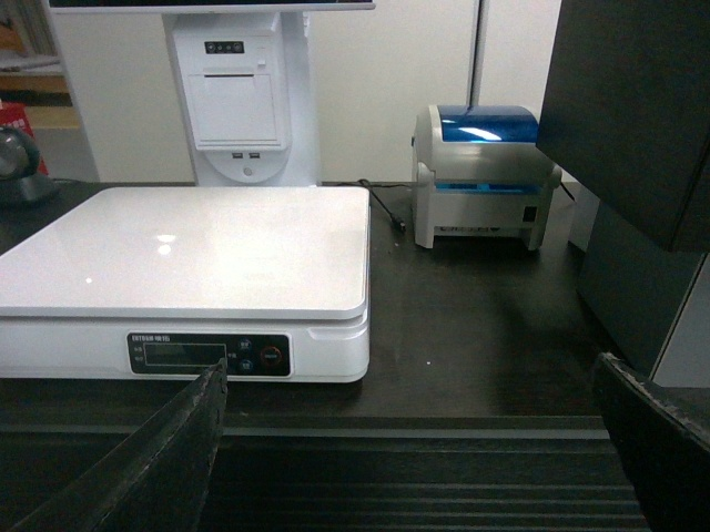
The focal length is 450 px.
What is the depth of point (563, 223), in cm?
69.0
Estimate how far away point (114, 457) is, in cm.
7.1
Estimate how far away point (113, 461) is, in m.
0.070
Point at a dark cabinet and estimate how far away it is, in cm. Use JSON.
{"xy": [632, 112], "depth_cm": 30.2}
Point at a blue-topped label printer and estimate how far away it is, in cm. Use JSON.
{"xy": [484, 171], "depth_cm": 55.7}
